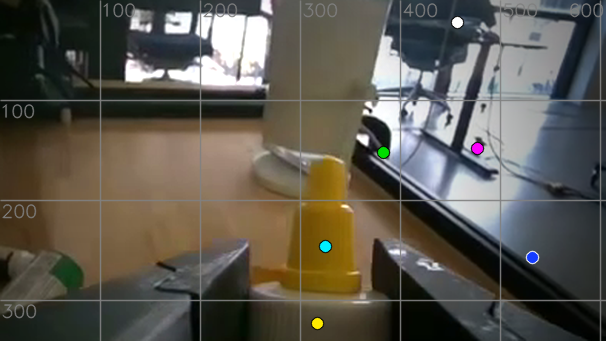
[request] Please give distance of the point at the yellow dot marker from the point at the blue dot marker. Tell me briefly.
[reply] Around 2.43 meters, point to point.
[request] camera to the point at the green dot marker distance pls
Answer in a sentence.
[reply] The point at the green dot marker sits about 0.61 meters away.
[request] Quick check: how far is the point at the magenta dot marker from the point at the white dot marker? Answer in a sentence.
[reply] I'd say 0.88 meters.
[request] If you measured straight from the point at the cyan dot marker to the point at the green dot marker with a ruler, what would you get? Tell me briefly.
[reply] Estimated: 0.53 meters.
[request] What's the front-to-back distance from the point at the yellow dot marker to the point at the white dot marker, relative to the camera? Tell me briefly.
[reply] Around 3.01 meters deeper.
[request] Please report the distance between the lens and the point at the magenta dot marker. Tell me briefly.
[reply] Roughly 3.48 meters.
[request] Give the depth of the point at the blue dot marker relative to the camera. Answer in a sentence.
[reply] The point at the blue dot marker sits about 2.27 meters away.
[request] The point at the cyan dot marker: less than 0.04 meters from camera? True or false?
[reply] false
